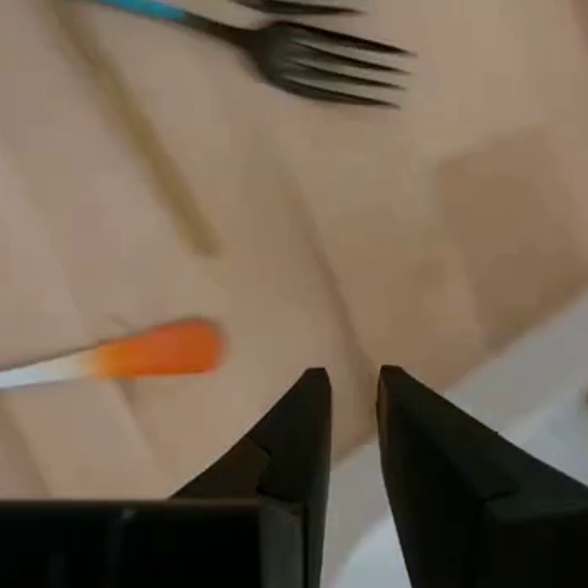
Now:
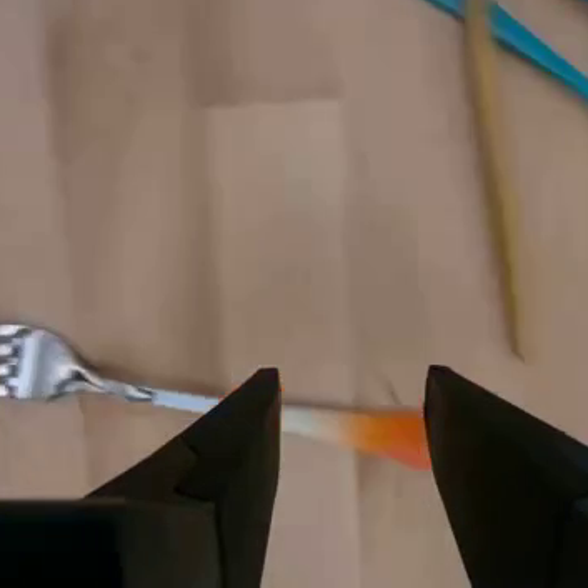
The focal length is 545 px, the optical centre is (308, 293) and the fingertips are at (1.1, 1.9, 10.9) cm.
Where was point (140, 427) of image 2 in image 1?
out of view
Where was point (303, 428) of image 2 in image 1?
[59, 374]
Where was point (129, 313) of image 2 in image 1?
out of view
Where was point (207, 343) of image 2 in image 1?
out of view
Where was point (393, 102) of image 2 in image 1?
[13, 76]
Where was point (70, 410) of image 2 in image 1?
out of view
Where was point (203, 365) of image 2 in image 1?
out of view
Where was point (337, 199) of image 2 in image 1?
[6, 177]
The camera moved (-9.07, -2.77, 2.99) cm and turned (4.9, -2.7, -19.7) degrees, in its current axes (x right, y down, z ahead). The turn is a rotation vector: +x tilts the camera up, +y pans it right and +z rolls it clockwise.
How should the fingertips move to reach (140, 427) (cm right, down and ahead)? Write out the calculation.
In image 1: out of view, so can't triangulate
Depth ~ 18.3 cm
Right of the camera = (x - centre x) * depth / focal length = (140 - 308) * 18.3 / 545 = -5.6 cm
Down from the camera = (y - centre y) * depth / focal length = (427 - 293) * 18.3 / 545 = 4.5 cm
Offset = (right, down, depth) - fingertips = (-5.6, 4.5, 18.3) - (1.1, 1.9, 10.9) = (-6.7, 2.6, 7.4) cm
Between the fingers? no
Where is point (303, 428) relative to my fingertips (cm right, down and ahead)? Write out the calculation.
In image 1: (59, 374)
Lens distortion: small
With the camera's turn undone = (59, 374) rotated by (-4.9, 2.7, 19.7) degrees = (66, 335)
Disparity in x = 66 - 303 = -237 px
Pixels from centre = 66 - 308 = -242 px
Depth = (focal length * move right - pixels from centre * move ahead) / disparity = (545 * (-9.07) - (-242) * 2.99) / (-237) = (-4943.15 - (-723.58)) / (-237) = -4219.57 / (-237) = 17.8 cm
Right of the camera = (x - centre x) * depth / focal length = (303 - 308) * 17.8 / 545 = -0.2 cm
Down from the camera = (y - centre y) * depth / focal length = (428 - 293) * 17.8 / 545 = 4.4 cm
Offset = (right, down, depth) - fingertips = (-0.2, 4.4, 17.8) - (1.1, 1.9, 10.9) = (-1.3, 2.5, 6.9) cm
Between the fingers? no
